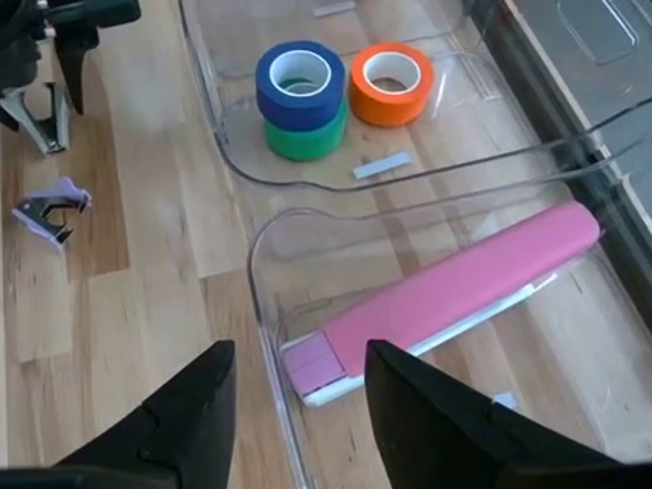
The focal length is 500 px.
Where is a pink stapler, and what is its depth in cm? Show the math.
Location: (450, 297)
Opposite edges: (289, 377), (596, 221)
Size in the image = √((596 - 289)² + (377 - 221)²) = 344 px
Physical size ≈ 17.6 cm
Depth = focal length · physical size / size in the image = 500 · 17.6 / 344 = 25.6 cm
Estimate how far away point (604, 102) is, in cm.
35.1
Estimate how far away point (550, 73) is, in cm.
37.0
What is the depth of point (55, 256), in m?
0.345
